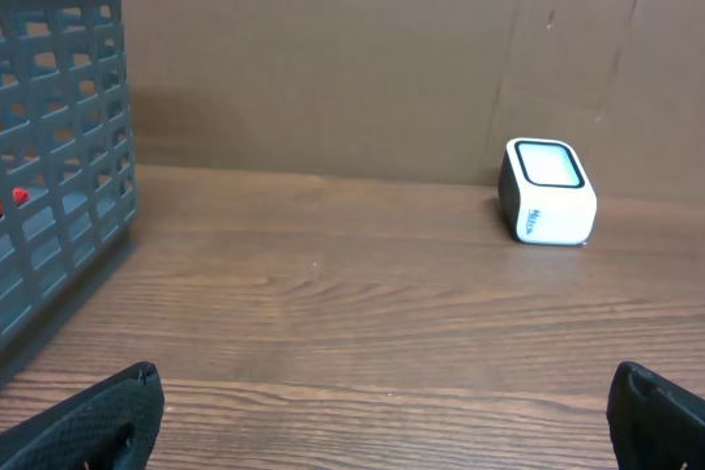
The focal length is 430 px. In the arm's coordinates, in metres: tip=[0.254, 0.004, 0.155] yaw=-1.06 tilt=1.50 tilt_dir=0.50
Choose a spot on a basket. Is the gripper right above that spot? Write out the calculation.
Basket: pixel (45, 112)
Going straight down, the gripper lands: below the picture
Gap right in the picture ≈ -0.224 m
Gap up in the picture ≈ 0.221 m
Picture right, in the arm's axes = (cos(yaw), sin(yaw)) = (cos(-1.06), sin(-1.06)) = (0.489, -0.872)
Picture up, in the arm's axes = (-sin(yaw), cos(yaw)) = (0.872, 0.489)
Move = gap right × picture right + gap up × picture up = -0.224 × (0.489, -0.872) + 0.221 × (0.872, 0.489) = (0.083, 0.303) m
New position = tip + move = (0.254, 0.004) + (0.083, 0.303) = (0.337, 0.307) m
Length of the move = √(0.083² + 0.303²) = 0.314 m
Lined up (within 0.02 m)? 0.314 ≥ 0.02, so no
